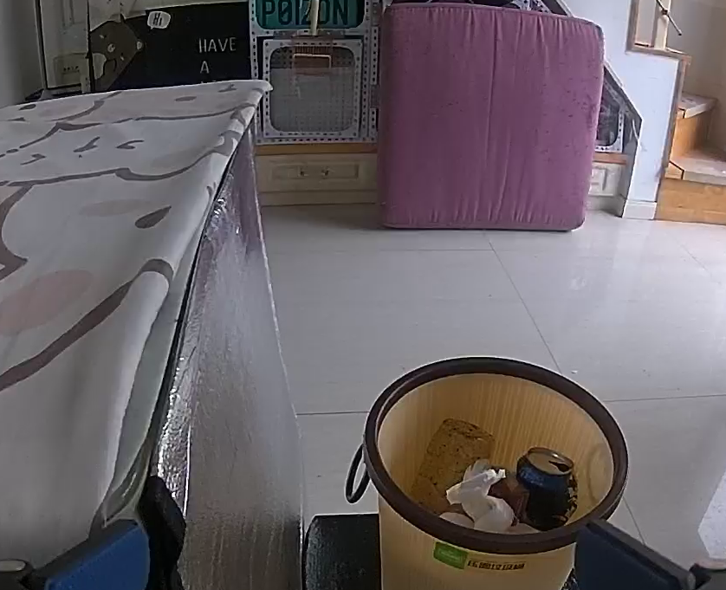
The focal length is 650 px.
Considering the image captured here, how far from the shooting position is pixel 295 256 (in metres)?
2.02

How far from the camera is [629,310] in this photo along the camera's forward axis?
179.2cm

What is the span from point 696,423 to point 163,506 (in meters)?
1.45

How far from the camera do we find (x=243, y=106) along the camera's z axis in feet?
2.03

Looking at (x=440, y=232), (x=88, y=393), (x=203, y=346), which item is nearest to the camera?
(x=88, y=393)

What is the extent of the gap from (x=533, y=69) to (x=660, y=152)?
72.1cm

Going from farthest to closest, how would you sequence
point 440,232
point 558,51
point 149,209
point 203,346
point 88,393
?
point 440,232 → point 558,51 → point 149,209 → point 203,346 → point 88,393

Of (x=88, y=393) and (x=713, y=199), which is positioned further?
(x=713, y=199)

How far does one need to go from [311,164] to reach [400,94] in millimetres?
463

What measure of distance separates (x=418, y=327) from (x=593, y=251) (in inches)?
32.33

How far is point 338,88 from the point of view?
7.025 feet

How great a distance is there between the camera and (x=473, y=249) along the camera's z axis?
6.874 feet

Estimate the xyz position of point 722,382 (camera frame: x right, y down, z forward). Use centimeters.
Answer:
(94.3, 20.6, 150.4)

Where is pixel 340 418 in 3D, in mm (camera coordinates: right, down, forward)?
(-47, 262, 1366)

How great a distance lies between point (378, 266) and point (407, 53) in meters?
0.68

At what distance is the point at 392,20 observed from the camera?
6.210ft

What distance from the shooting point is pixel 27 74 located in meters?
2.29

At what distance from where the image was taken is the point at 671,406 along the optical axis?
1.41m

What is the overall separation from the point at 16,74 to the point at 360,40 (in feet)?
4.49

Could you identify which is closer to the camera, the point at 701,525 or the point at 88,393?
the point at 88,393

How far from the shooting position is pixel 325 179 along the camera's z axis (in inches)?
90.80

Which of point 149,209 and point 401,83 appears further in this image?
point 401,83

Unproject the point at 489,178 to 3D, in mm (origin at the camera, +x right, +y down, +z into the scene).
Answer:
(415, -393, 2106)
